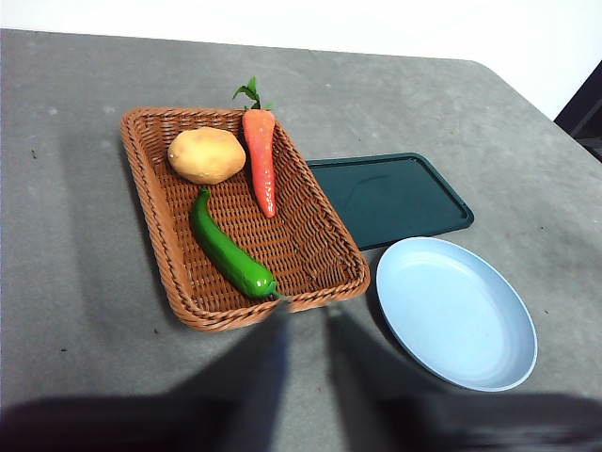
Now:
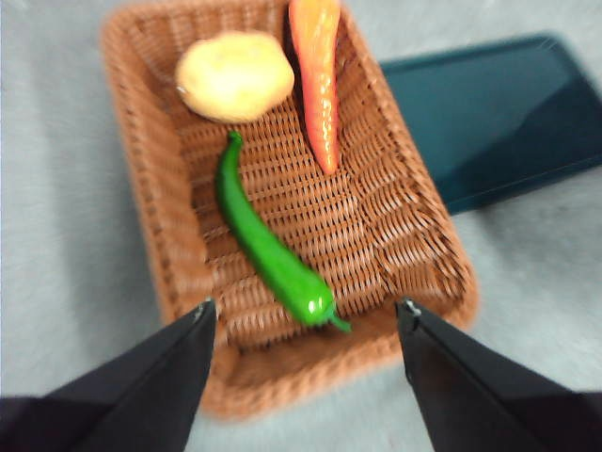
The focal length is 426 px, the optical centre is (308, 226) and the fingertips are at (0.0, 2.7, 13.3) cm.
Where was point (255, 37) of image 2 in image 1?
[221, 130]
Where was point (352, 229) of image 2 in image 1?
[286, 252]
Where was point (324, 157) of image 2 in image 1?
[266, 205]
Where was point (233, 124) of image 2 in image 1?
[203, 185]
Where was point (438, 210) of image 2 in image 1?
[342, 228]
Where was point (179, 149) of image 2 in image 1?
[165, 197]
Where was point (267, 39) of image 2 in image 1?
[228, 133]
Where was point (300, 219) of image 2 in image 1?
[250, 243]
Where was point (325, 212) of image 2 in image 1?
[267, 240]
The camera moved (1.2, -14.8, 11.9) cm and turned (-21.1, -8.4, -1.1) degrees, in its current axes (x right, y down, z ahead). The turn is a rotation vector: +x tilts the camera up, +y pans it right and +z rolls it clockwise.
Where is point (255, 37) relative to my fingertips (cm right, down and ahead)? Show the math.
Match in image 1: (221, 130)
Lens distortion: small
With the camera's turn undone = (221, 130) rotated by (21.1, 8.4, 1.1) degrees = (280, -56)
Shift in y = -56 - 37 = -93 px
Pixels from centre = -56 - 226 = -282 px
Depth = (focal length × move down - pixels from centre × move ahead) / shift = (426 × (-14.8) - (-282) × 11.9) / (-93) = (-6304.8 - (-3355.8)) / (-93) = -2949 / (-93) = 31.7 cm
Right of the camera = (x - centre x) × depth / focal length = (255 - 308) × 31.7 / 426 = -3.9 cm
Down from the camera = (y - centre y) × depth / focal length = (37 - 226) × 31.7 / 426 = -14.1 cm
From the fingertips = (right, down, depth) - fingertips = (-3.9, -14.1, 31.7) - (0.0, 2.7, 13.3) = (-3.9, -16.8, 18.4) cm
Between the fingers? no
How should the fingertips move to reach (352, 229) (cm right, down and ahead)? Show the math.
Match in image 1: (286, 252)
Lens distortion: small
With the camera's turn undone = (286, 252) rotated by (21.1, 8.4, 1.1) degrees = (351, 91)
Shift in y = 91 - 229 = -138 px
Pixels from centre = 91 - 226 = -135 px
Depth = (focal length × move down - pixels from centre × move ahead) / shift = (426 × (-14.8) - (-135) × 11.9) / (-138) = (-6304.8 - (-1606.5)) / (-138) = -4698.3 / (-138) = 34.0 cm
Right of the camera = (x - centre x) × depth / focal length = (352 - 308) × 34.0 / 426 = 3.5 cm
Down from the camera = (y - centre y) × depth / focal length = (229 - 226) × 34.0 / 426 = 0.2 cm
From the fingertips = (right, down, depth) - fingertips = (3.5, 0.2, 34.0) - (0.0, 2.7, 13.3) = (3.5, -2.5, 20.7) cm
Between the fingers? no
